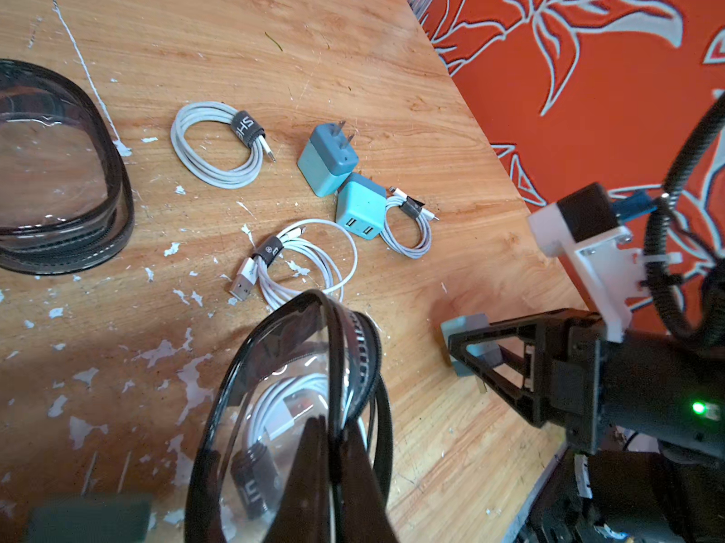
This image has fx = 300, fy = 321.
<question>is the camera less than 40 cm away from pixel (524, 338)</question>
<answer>yes</answer>
